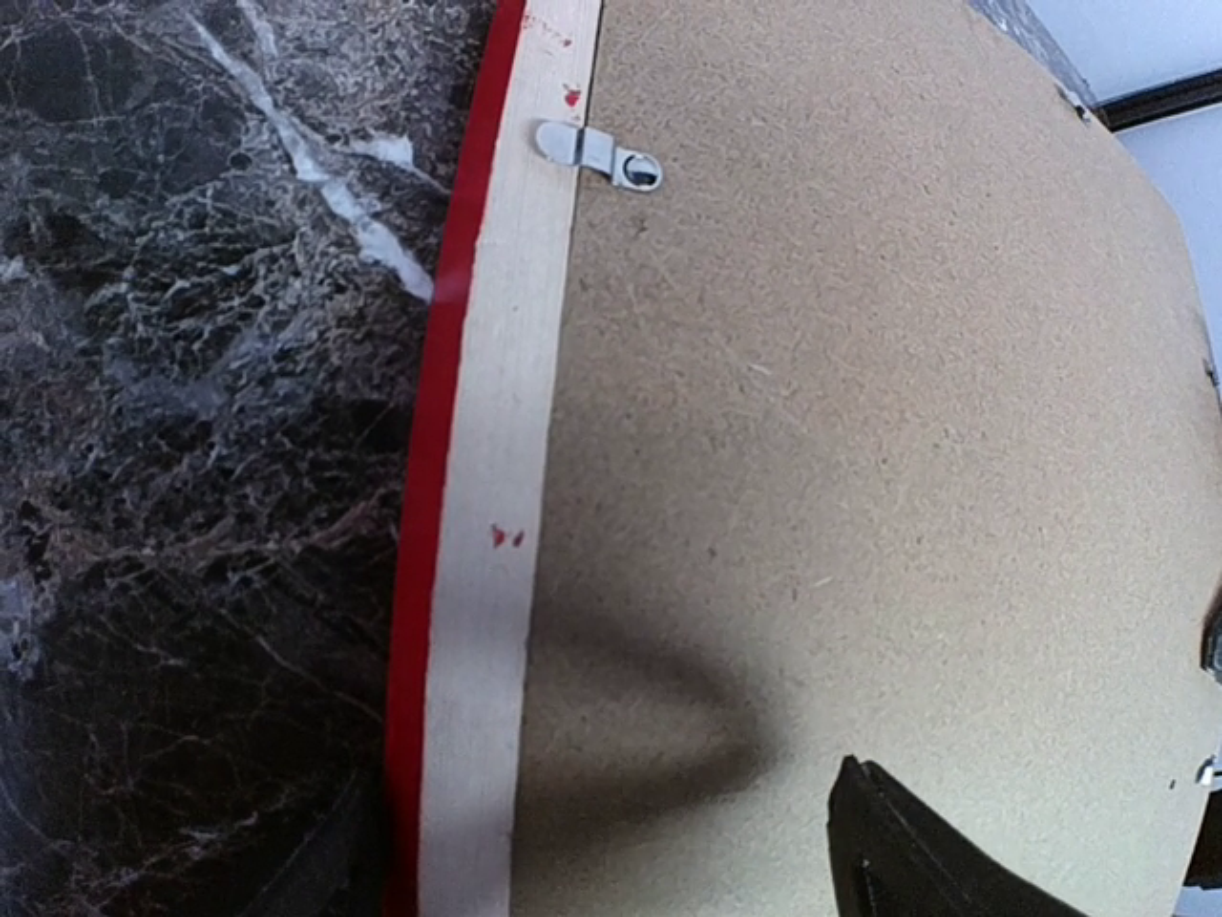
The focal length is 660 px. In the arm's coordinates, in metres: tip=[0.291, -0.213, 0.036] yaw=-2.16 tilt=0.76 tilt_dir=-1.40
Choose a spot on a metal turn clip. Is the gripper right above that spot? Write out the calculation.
Metal turn clip: pixel (566, 144)
Going straight down, the gripper lands at: (575, 788)
Error right in the picture ≈ -0.002 m
Error up in the picture ≈ 0.111 m
Picture right, in the arm's axes = (cos(yaw), sin(yaw)) = (cos(-2.16), sin(-2.16)) = (-0.556, -0.831)
Picture up, in the arm's axes = (-sin(yaw), cos(yaw)) = (0.831, -0.556)
Move = error right * picture right + error up * picture up = -0.002 * (-0.556, -0.831) + 0.111 * (0.831, -0.556) = (0.093, -0.060) m
Target = tip + move = (0.291, -0.213) + (0.093, -0.060) = (0.384, -0.273) m
Distance to move = sqrt(0.093^2 + (-0.060)^2) = 0.111 m
Lined up (within 0.02 m)? 0.111 >= 0.02, so no
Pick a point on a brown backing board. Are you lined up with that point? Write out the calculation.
Brown backing board: pixel (884, 486)
Going straight down, the gripper lands at: (575, 788)
Error right in the picture ≈ 0.071 m
Error up in the picture ≈ 0.051 m
Picture right, in the arm's axes = (cos(yaw), sin(yaw)) = (cos(-2.16), sin(-2.16)) = (-0.556, -0.831)
Picture up, in the arm's axes = (-sin(yaw), cos(yaw)) = (0.831, -0.556)
Move = error right * picture right + error up * picture up = 0.071 * (-0.556, -0.831) + 0.051 * (0.831, -0.556) = (0.003, -0.087) m
Target = tip + move = (0.291, -0.213) + (0.003, -0.087) = (0.294, -0.300) m
Distance to move = sqrt(0.003^2 + (-0.087)^2) = 0.087 m
Lined up (within 0.02 m)? 0.087 >= 0.02, so no
